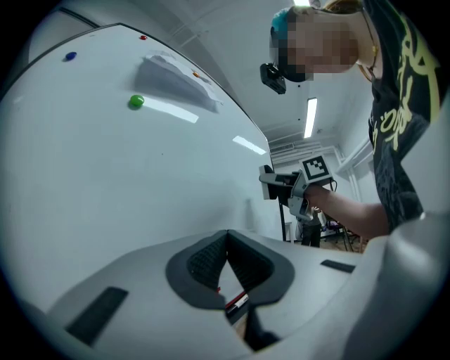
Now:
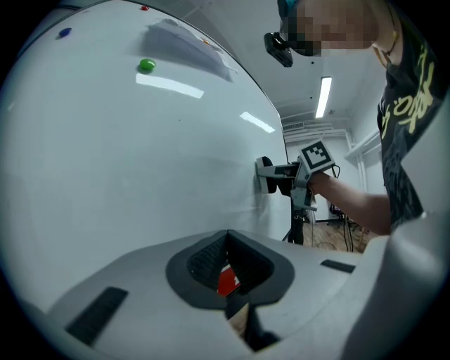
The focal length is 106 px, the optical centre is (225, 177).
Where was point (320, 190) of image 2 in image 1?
moved
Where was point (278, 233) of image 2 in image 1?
hidden
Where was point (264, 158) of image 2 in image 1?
moved
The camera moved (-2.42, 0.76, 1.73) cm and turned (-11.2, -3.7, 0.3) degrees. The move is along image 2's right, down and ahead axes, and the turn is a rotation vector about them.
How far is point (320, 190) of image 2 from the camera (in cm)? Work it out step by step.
Same point in image 1: it moved, so can't triangulate
Depth by eye ≈ 21.0 cm
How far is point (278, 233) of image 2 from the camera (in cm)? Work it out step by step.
Same point in image 1: hidden, so can't triangulate
Depth by eye ≈ 38.4 cm
